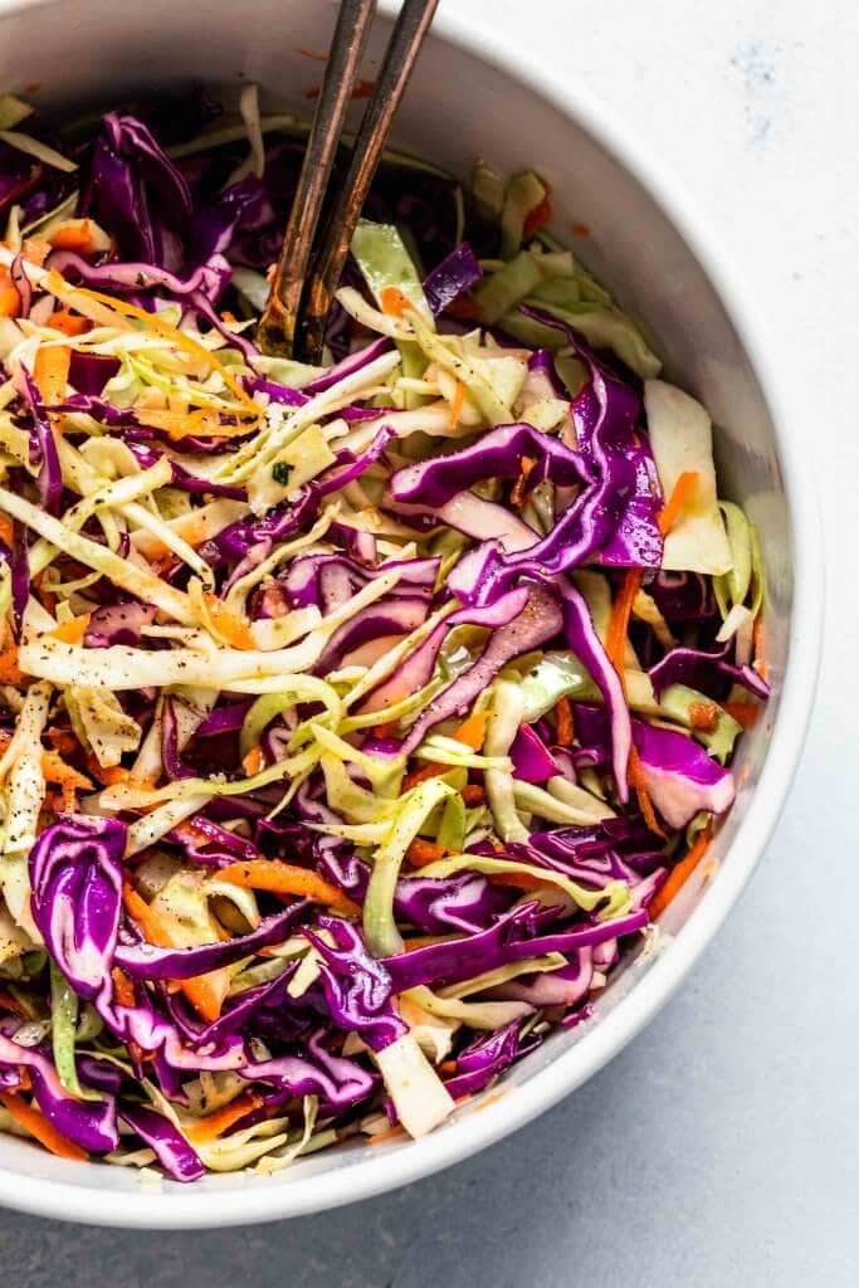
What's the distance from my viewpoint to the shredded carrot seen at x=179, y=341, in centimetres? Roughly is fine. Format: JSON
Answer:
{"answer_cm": 48}
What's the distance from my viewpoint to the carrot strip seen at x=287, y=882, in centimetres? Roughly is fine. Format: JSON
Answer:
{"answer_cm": 47}
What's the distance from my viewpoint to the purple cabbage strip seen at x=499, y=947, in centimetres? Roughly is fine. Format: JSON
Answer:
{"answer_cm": 47}
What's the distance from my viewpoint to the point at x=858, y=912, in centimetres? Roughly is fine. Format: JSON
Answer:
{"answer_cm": 54}
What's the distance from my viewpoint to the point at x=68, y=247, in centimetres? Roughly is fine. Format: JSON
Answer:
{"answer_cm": 50}
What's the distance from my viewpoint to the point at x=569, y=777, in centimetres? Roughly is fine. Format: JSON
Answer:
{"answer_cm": 48}
